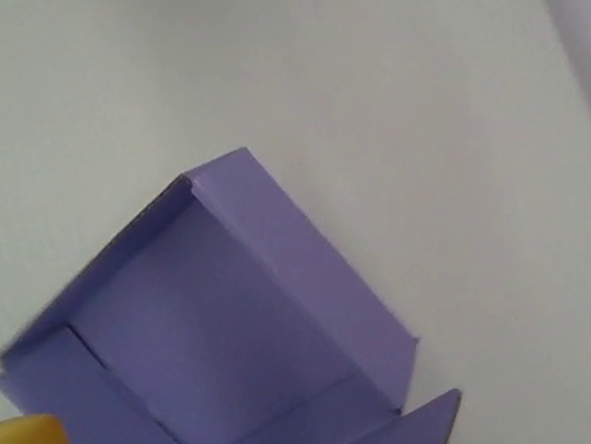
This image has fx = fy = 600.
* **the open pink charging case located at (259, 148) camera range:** not found
* **the paper box located at (203, 354) compared to the surface at (568, 277), nearer:** the paper box located at (203, 354)
